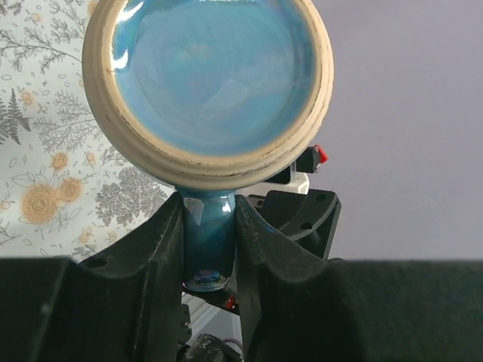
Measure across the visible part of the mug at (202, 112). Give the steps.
Actual size ~ 7.5 cm
Edge pixels: (123, 154), (330, 45)
Size in pixels = sqrt((330 - 123)**2 + (154 - 45)**2) = 234 px
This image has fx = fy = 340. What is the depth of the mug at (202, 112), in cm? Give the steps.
Distance from the camera = focal length * actual size / size in pixels = 340 * 7.5 / 234 = 10.9 cm
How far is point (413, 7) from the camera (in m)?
0.508
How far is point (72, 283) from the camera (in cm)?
3.8
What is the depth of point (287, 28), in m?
0.107
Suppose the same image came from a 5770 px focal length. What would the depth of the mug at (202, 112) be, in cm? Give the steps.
Distance from the camera = focal length * actual size / size in pixels = 5770 * 7.5 / 234 = 184.9 cm
